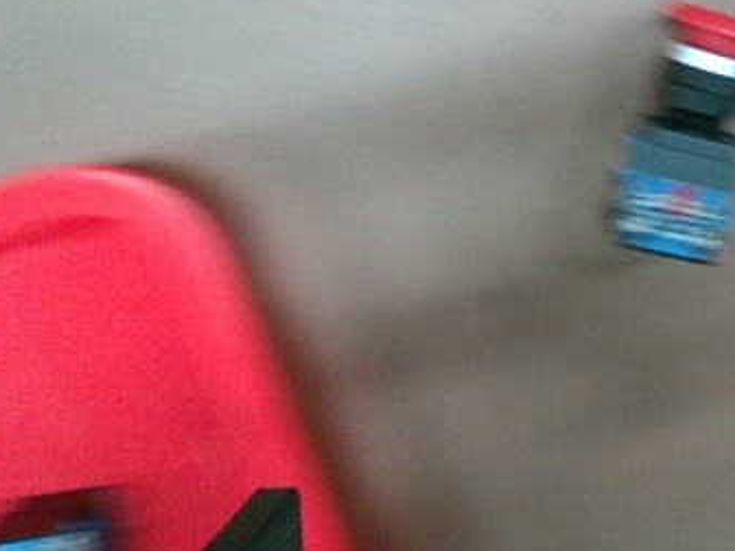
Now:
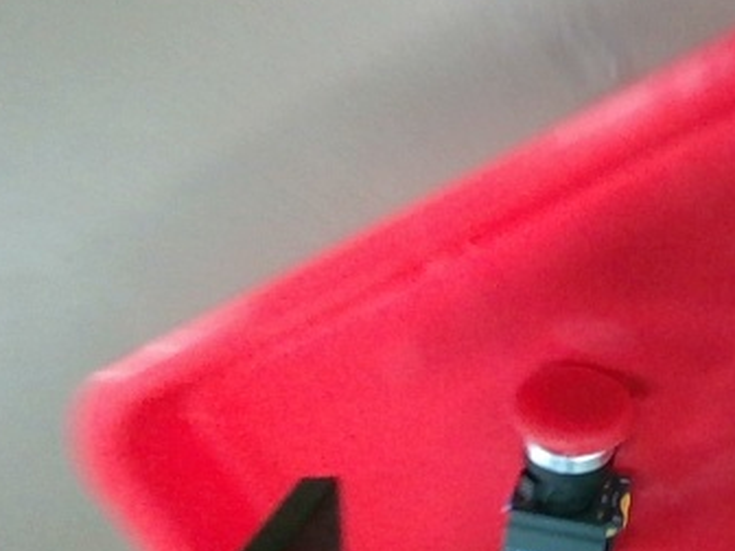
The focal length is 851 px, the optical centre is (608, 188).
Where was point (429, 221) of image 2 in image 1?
out of view
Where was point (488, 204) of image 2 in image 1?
out of view
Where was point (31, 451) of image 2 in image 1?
out of view
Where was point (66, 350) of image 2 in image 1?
out of view
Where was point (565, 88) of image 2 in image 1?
out of view
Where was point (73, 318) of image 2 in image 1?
out of view
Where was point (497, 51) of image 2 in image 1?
out of view
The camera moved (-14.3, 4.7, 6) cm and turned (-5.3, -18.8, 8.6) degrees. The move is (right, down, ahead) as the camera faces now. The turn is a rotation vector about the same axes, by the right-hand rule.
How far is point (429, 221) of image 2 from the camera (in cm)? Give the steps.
In image 1: out of view, so can't triangulate
Depth by eye ≈ 27.2 cm
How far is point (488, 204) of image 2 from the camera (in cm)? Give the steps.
In image 1: out of view, so can't triangulate
Depth by eye ≈ 26.8 cm
